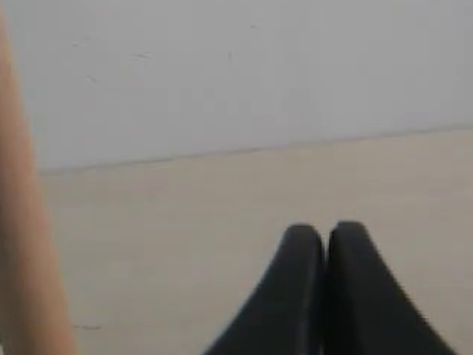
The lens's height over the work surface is 29.7 cm.
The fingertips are 22.7 cm off the work surface.
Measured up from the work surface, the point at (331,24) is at 12.2 cm.
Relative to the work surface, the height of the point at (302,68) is 8.2 cm.
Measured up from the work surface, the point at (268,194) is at 0.0 cm.
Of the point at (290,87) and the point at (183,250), the point at (290,87) is higher.
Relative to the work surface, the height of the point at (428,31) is 10.6 cm.
